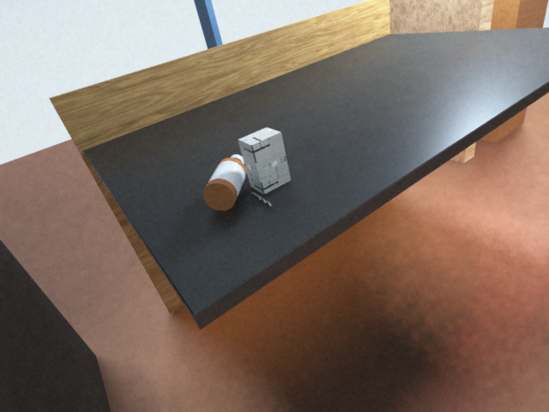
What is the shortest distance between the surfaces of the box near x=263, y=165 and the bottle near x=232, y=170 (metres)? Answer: 0.006
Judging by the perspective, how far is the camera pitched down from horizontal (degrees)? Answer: 32
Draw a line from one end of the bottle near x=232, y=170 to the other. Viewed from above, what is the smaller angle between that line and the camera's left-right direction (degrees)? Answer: 82
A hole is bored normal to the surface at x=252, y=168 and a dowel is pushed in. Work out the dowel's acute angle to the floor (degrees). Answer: 1
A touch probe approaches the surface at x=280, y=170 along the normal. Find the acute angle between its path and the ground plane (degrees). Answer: 0
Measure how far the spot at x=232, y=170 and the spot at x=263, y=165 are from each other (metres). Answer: 0.059
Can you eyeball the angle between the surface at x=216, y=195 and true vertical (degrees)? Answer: 0
